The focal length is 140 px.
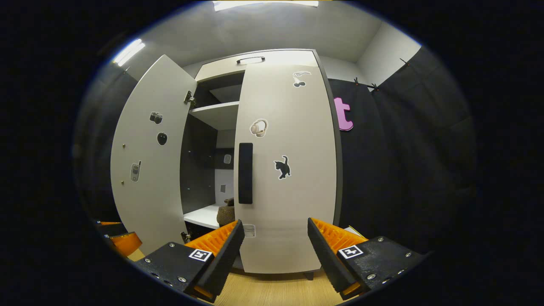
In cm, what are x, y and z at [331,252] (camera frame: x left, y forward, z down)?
(-4.3, 6.8, 8.0)

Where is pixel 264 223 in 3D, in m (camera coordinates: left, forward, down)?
(0.018, 0.294, 0.186)

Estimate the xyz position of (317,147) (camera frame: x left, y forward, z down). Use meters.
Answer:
(-0.108, 0.312, -0.023)

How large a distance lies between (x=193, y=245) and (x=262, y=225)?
0.246 meters

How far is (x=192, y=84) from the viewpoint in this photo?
0.396m

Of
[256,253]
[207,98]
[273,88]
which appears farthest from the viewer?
[207,98]

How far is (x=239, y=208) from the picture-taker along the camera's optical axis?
0.306 meters

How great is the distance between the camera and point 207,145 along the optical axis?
1.937ft

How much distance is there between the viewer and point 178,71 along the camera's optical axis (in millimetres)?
291

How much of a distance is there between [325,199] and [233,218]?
0.270m

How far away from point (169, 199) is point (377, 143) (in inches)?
43.84

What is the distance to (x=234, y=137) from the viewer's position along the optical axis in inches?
26.60

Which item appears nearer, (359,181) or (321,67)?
(321,67)

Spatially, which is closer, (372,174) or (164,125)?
(164,125)

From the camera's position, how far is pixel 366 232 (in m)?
0.605

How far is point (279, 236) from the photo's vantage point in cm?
28.6

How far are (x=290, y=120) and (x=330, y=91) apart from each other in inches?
6.80

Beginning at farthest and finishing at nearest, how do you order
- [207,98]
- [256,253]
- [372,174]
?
[372,174] > [207,98] > [256,253]

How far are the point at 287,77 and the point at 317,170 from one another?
32.9cm

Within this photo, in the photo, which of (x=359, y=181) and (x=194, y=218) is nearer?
(x=194, y=218)

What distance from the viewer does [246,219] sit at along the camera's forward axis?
30.0 centimetres

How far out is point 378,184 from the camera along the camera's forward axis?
65.4 cm

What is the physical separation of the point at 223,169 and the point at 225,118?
0.294 meters
